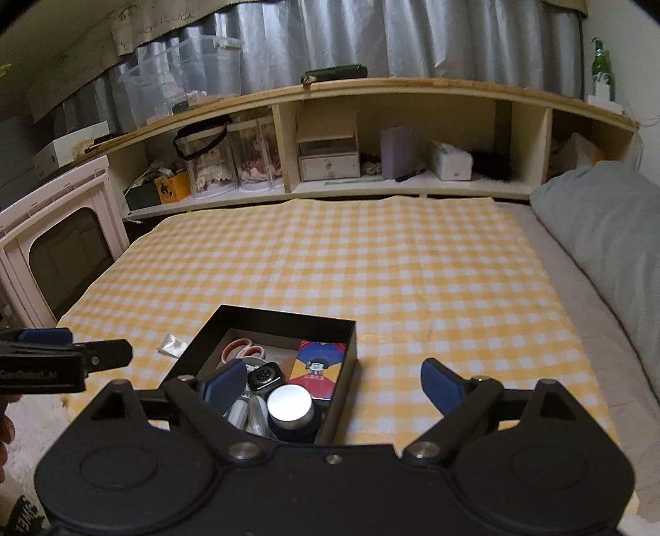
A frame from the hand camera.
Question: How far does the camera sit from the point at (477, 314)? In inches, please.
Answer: 16.9 inches

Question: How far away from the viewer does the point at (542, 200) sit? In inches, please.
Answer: 23.5 inches

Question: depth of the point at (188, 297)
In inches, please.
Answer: 20.8 inches

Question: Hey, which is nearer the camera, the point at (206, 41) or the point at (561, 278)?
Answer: The point at (561, 278)

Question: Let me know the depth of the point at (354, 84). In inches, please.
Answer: 23.4 inches

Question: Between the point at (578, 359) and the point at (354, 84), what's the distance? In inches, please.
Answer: 27.5 inches

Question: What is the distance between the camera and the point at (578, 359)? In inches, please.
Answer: 12.9 inches

